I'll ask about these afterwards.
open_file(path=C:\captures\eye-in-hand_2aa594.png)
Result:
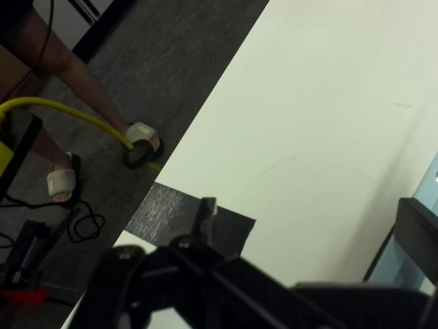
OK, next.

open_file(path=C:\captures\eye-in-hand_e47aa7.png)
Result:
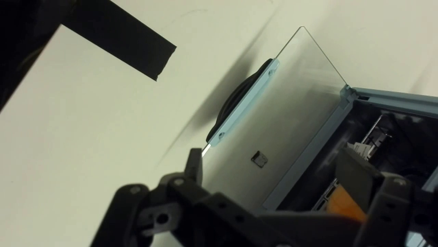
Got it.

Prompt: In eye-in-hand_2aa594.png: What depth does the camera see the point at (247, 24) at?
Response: 1.51 m

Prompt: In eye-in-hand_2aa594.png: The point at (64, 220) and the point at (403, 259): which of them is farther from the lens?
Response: the point at (64, 220)

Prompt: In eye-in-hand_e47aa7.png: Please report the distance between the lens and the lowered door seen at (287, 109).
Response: 0.39 m

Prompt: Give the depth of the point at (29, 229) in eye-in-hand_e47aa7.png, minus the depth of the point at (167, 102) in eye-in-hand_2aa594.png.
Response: -1.18 m

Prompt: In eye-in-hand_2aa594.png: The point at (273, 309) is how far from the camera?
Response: 0.08 m

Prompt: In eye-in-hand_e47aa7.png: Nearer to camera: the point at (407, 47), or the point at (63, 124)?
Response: the point at (63, 124)

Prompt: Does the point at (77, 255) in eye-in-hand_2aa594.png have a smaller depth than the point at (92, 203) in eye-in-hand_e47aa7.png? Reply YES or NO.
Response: NO

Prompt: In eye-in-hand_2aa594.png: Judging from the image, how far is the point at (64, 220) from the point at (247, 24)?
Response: 1.15 m

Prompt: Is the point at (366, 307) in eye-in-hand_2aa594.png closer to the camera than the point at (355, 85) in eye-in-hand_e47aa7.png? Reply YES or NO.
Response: YES

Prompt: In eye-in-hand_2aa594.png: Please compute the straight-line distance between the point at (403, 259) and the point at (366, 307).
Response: 0.09 m

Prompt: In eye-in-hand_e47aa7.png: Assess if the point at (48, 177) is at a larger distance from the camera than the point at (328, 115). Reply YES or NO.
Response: NO

